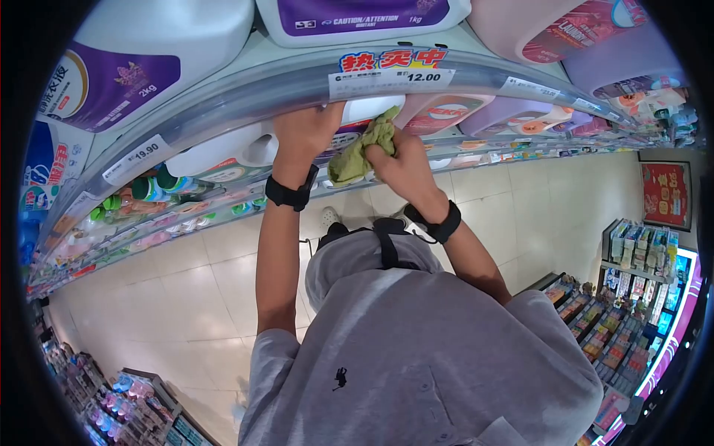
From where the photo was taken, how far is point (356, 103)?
0.256 m

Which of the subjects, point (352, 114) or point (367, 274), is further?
point (367, 274)

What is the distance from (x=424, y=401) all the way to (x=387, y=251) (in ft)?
0.965

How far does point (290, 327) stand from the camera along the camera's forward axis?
325 millimetres

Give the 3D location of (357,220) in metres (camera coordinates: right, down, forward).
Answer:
(-0.069, -0.040, 1.480)

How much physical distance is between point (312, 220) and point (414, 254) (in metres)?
1.042

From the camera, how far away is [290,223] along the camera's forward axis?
11.67 inches

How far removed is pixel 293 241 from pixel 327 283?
14.6cm

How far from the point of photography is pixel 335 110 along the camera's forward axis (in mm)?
221

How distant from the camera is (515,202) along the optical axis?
169.4 centimetres

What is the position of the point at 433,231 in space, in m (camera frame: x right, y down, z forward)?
(0.094, 0.007, 0.319)

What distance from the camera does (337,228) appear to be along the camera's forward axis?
131.7 centimetres

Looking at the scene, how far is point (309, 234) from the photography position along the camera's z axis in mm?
1429

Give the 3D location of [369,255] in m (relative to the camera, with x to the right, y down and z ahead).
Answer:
(0.004, 0.058, 0.458)

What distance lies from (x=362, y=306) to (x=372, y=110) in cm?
27.3

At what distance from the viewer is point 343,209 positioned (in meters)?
1.427

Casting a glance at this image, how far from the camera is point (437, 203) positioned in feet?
0.981

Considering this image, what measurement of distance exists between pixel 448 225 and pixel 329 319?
0.213 meters

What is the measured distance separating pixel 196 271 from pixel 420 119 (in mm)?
1675
